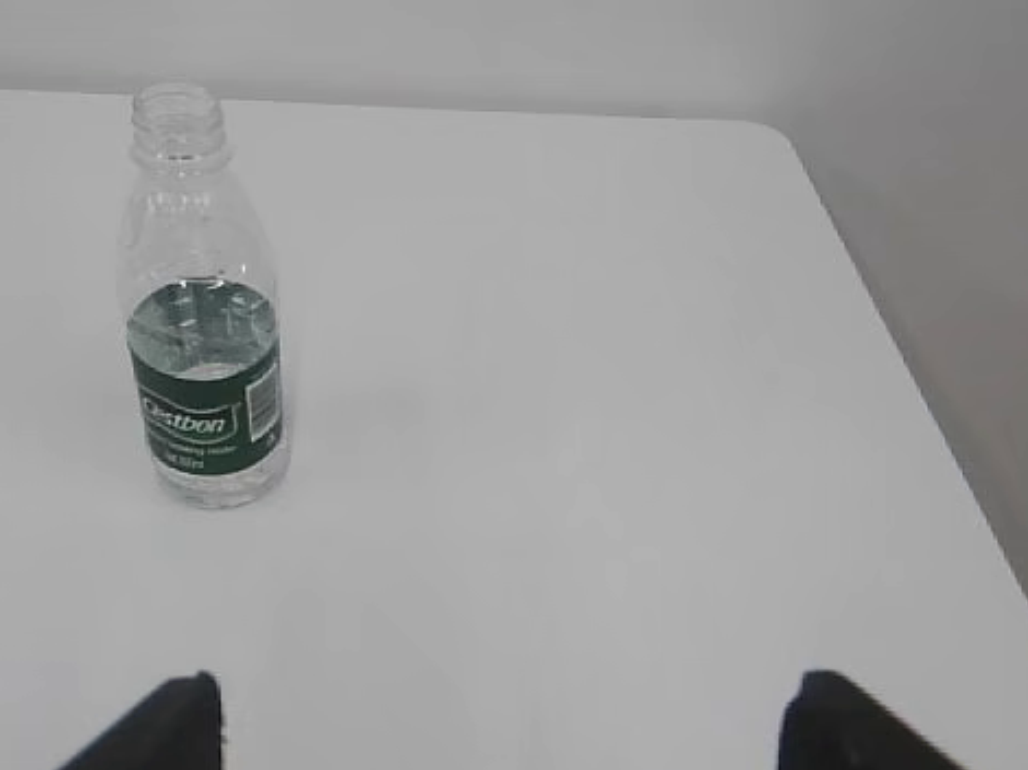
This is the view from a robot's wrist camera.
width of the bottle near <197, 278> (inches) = 2.1
